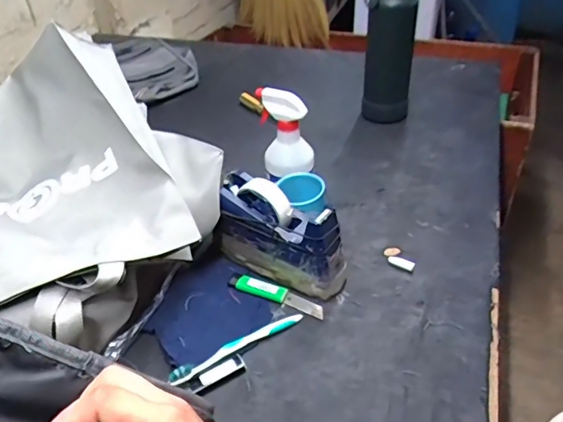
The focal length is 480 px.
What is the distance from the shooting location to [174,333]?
1.953ft

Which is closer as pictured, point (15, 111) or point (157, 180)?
point (157, 180)

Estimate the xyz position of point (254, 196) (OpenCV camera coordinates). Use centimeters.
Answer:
(-3.6, -1.9, 64.6)

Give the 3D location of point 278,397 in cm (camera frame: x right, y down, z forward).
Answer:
(-0.3, 20.7, 53.5)

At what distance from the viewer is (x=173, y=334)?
595 millimetres

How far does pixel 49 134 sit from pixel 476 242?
0.638 metres

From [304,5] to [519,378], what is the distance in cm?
148.3

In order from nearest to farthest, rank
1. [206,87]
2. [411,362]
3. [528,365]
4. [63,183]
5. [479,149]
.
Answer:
[411,362], [63,183], [479,149], [206,87], [528,365]

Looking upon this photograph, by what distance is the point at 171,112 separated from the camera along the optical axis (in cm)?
114.1

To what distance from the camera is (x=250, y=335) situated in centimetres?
58.5

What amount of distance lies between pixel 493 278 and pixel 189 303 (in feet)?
1.326

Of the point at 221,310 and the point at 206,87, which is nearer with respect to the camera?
the point at 221,310

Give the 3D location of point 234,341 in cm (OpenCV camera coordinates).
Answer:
(-5.7, 15.7, 57.8)

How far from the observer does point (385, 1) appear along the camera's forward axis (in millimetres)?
889

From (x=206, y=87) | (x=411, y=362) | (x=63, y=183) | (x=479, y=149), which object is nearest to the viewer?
(x=411, y=362)

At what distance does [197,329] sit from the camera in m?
0.604

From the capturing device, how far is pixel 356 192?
0.821 m

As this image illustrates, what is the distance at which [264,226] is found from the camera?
2.075ft

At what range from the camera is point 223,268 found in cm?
68.3

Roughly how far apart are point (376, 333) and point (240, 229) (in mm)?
221

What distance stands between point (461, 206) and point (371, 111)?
0.349 m

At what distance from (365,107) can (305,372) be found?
63.9cm

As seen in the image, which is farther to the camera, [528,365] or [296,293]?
[528,365]
